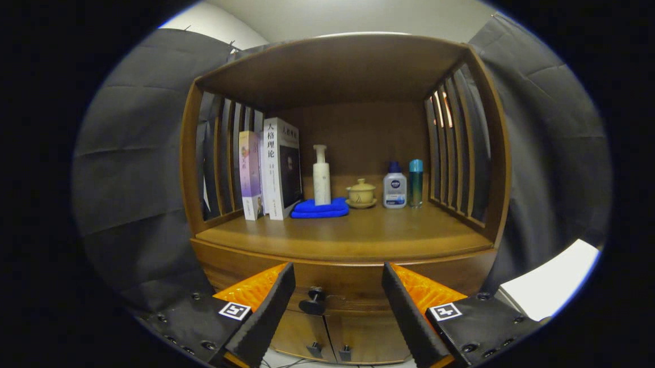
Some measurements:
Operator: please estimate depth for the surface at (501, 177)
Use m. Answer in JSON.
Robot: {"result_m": 0.168}
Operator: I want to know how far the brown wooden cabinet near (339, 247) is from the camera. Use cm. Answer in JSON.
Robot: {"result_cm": 26.0}
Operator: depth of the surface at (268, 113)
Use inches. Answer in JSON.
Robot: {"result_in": 22.9}
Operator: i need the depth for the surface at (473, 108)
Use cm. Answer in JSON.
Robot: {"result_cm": 24.7}
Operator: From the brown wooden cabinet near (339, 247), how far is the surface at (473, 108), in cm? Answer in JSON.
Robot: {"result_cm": 38.5}
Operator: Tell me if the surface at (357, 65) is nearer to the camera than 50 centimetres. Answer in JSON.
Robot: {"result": true}
